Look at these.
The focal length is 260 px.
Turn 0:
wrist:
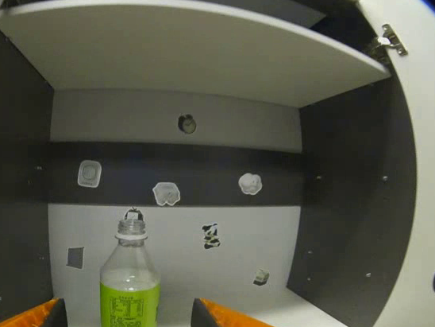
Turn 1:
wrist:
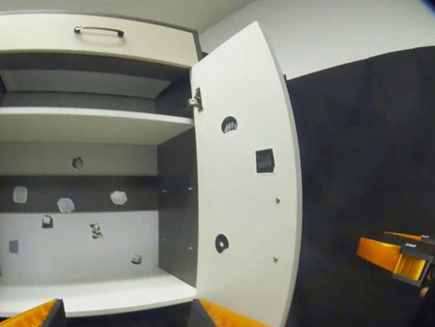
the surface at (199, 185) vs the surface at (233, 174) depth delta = 8.9 cm
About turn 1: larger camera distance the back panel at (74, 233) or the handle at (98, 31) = The back panel
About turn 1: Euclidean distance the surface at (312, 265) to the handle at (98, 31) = 116.3 cm
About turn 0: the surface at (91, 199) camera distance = 39.8 cm
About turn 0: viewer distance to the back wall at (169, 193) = 44.9 cm
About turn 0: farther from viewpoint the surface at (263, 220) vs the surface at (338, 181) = The surface at (263, 220)
